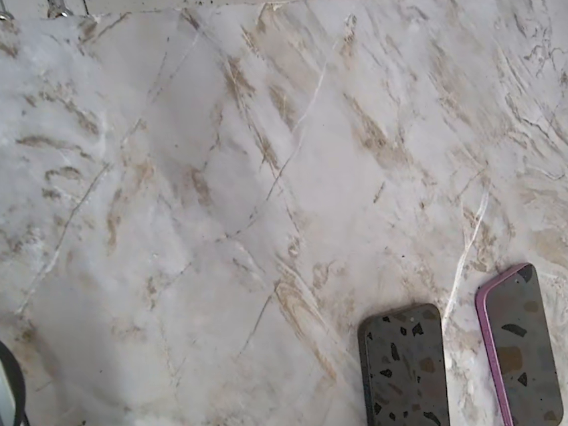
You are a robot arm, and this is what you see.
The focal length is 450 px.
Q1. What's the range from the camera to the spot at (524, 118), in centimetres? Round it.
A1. 42

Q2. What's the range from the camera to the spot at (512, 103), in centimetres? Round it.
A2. 41

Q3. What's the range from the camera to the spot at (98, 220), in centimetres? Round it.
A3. 23

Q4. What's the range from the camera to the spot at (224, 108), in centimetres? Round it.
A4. 27

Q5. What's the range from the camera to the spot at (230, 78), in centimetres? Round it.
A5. 28

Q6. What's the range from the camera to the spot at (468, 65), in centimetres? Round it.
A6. 39

